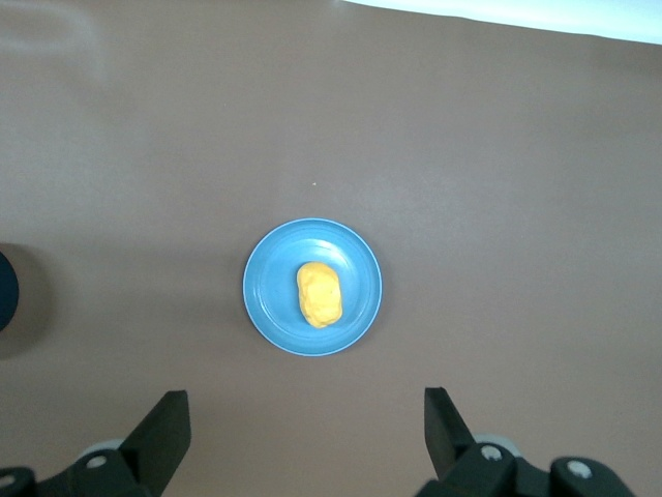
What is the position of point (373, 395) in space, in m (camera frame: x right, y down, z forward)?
(0.060, 0.216, 0.595)

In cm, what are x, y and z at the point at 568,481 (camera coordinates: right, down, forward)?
(5.4, 5.3, 9.1)

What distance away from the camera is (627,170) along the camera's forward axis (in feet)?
1.90

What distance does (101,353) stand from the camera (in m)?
0.59

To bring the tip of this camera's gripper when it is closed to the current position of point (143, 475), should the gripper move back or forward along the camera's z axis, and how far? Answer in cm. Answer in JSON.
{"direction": "back", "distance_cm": 5.1}

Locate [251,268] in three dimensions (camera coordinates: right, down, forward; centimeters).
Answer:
(-11.6, 2.6, 57.1)

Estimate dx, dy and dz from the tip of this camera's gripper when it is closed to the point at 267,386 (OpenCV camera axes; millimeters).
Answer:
(-88, 144, 432)

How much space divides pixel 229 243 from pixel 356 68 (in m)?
0.31

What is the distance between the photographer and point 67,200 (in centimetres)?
58.7

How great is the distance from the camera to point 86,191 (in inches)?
23.06

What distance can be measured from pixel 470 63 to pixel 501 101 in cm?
7.1

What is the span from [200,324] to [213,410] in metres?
0.13

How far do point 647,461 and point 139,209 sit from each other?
2.770 ft

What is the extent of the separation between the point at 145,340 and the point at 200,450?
7.35 inches

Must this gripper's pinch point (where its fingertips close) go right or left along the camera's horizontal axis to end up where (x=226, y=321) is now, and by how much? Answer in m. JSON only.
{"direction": "left", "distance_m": 0.149}

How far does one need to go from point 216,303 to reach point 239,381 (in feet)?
0.40

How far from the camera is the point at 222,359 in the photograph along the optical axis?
59.5cm

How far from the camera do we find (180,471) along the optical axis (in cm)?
60.1

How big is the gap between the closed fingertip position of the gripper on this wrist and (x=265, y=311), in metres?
0.42

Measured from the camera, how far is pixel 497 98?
575mm

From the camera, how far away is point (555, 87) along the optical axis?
1.883 ft

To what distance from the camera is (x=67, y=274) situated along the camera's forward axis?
59.1 cm
